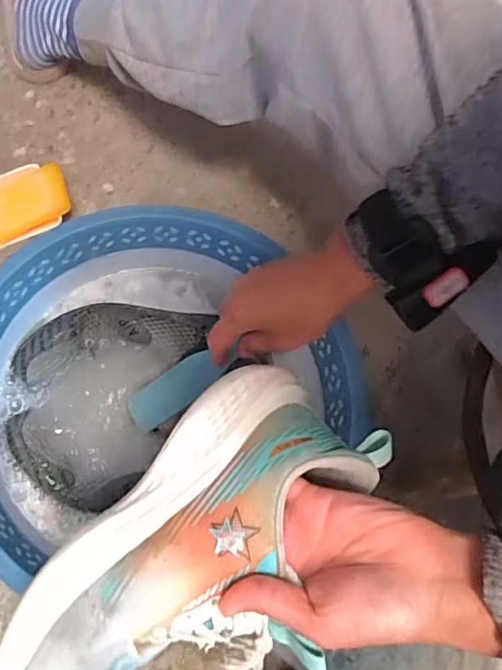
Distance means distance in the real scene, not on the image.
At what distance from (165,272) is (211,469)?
286 millimetres

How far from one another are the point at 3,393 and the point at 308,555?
0.333 meters

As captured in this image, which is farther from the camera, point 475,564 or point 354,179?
point 354,179

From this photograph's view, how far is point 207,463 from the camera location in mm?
327

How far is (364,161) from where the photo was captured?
44.9cm

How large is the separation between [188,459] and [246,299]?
0.127 metres

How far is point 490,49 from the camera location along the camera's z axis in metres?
0.397

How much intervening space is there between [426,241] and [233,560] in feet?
0.723

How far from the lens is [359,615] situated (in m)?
0.275

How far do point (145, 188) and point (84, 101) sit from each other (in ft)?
0.493

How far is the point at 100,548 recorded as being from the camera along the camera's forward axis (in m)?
0.300

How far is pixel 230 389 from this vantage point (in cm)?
34.5

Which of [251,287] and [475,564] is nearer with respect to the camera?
[475,564]

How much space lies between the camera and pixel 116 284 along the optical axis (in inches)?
21.68

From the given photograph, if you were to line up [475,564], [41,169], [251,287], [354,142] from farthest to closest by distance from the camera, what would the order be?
[41,169] > [354,142] > [251,287] > [475,564]

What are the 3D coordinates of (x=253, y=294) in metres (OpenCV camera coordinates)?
(-0.003, -0.028, 0.396)

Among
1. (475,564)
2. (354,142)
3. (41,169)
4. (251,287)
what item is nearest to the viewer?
(475,564)

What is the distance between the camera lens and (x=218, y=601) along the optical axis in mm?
304

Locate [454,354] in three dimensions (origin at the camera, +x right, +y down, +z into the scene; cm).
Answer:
(21.3, 2.3, 65.0)

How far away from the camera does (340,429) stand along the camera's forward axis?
1.610 feet

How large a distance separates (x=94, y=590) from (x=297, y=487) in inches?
4.93

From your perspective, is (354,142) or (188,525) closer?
(188,525)

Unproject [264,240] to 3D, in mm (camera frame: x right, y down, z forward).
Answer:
(6, -87, 522)
